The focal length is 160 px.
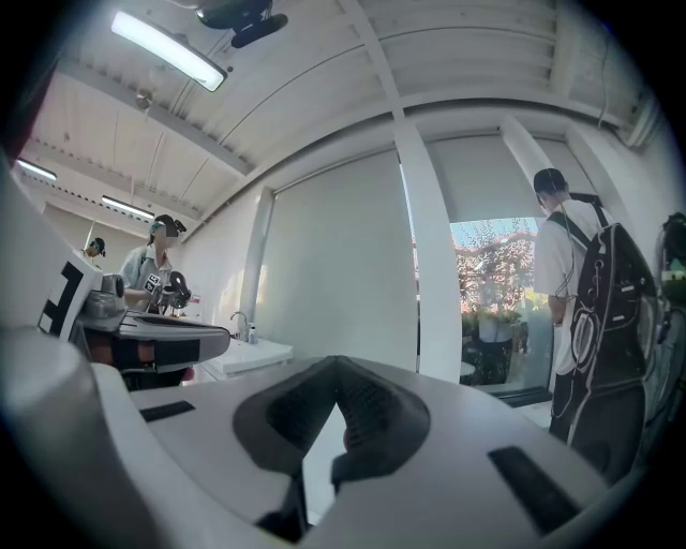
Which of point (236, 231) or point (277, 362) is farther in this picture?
point (236, 231)

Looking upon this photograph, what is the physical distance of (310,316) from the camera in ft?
3.990

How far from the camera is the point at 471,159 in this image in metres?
0.876

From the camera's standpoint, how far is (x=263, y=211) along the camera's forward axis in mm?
1696

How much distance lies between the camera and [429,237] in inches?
31.78

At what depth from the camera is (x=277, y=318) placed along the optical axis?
4.498ft

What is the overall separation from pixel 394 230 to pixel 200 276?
9.641 ft

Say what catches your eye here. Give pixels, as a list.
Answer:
- backpack [584,311]

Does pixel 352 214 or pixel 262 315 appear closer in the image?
pixel 352 214

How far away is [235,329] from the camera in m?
1.403

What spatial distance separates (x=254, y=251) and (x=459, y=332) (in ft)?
6.159

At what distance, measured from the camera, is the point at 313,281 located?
4.162ft

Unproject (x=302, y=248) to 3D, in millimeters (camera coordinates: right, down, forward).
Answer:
(-379, -258, 1399)

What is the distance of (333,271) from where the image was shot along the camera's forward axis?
1.203m

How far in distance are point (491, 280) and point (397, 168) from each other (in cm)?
107.8

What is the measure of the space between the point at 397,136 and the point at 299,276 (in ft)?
4.711

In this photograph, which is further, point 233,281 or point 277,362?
point 233,281

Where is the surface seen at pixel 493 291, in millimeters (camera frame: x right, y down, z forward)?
(878, 83, 755)
